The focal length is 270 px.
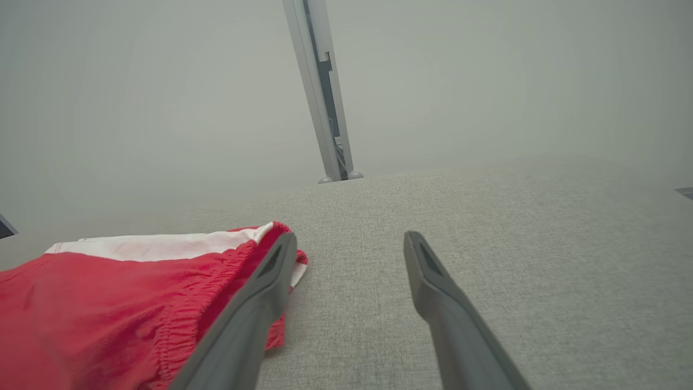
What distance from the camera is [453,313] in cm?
7.1

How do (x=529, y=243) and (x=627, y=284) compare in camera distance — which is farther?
(x=529, y=243)

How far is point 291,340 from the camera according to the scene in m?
0.164

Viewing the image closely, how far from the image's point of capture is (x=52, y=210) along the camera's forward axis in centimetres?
72.4

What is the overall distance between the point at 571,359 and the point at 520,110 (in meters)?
0.604

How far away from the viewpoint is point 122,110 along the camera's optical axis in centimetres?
58.7

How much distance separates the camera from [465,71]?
54.2 cm

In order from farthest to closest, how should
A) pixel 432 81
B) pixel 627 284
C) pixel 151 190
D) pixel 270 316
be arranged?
pixel 151 190 → pixel 432 81 → pixel 627 284 → pixel 270 316

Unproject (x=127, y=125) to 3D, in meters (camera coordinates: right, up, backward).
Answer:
(-0.508, 0.211, -0.603)

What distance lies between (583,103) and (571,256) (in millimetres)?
586

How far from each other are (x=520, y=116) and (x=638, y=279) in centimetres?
53.5

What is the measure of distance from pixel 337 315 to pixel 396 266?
5.9 centimetres

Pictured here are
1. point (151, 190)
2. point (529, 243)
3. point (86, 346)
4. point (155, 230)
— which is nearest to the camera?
point (86, 346)

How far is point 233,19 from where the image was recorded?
50.2cm

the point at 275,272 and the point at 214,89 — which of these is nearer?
the point at 275,272

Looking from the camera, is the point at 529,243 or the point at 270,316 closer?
the point at 270,316

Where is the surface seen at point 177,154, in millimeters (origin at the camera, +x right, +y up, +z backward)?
(-410, 150, -641)

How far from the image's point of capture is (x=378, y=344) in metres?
0.153

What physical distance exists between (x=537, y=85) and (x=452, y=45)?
204mm

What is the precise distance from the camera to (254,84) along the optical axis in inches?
22.11

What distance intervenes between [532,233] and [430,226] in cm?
7.9

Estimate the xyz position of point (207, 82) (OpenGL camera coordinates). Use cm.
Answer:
(-29.5, 28.5, -55.9)

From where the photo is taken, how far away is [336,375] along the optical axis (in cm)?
14.3
